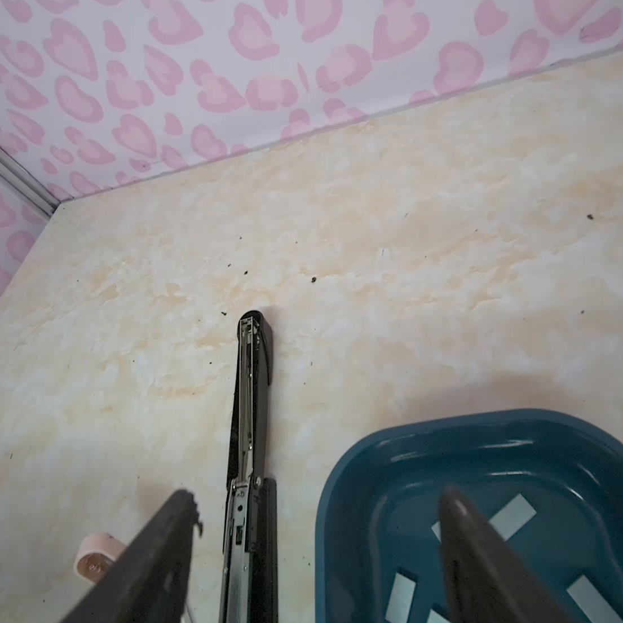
<question>Find the offset of the blue tray near (x=340, y=516) from the fingertip point, expressed in the gripper frame.
1: right: 2 cm; up: 12 cm; forward: 8 cm
2: right: 2 cm; down: 12 cm; forward: 8 cm</question>
<answer>2</answer>
